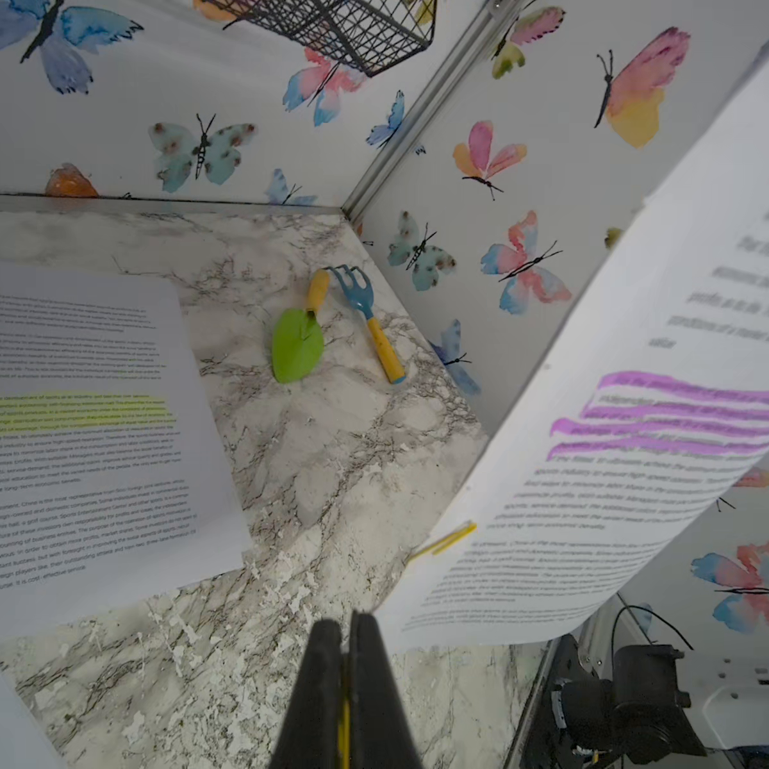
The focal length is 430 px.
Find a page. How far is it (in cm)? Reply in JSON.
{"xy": [81, 511], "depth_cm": 33.3}
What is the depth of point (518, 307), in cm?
74.2
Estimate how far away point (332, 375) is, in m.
0.581
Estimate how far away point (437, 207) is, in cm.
78.6
